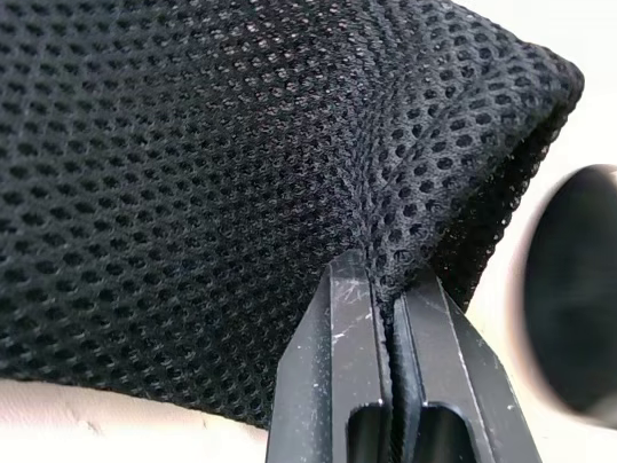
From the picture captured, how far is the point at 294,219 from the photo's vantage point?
103mm

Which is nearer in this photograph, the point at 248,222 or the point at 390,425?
the point at 390,425

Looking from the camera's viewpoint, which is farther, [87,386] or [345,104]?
[345,104]

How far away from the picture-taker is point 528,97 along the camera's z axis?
70 millimetres

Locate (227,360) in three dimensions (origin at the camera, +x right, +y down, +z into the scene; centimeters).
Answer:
(-1.7, 2.6, 9.2)

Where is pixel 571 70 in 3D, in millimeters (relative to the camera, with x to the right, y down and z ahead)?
(44, -27, 74)

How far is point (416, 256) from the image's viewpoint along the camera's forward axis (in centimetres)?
6.8

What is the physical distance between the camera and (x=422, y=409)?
57 millimetres

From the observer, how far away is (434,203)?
0.07 meters

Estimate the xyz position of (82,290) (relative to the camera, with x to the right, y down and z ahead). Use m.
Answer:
(-0.038, 0.010, 0.078)

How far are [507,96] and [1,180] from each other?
0.08m

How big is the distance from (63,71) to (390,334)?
0.08 metres

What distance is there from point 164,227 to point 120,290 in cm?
1.4

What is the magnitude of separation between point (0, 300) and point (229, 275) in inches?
1.54

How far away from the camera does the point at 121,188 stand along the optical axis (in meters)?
0.09

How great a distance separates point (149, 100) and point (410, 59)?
0.173ft

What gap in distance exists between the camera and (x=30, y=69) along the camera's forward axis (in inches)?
3.28

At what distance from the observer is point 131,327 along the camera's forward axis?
0.269ft

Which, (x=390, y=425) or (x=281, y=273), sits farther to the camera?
(x=281, y=273)

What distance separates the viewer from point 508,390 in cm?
5.9

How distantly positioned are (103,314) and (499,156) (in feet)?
0.23
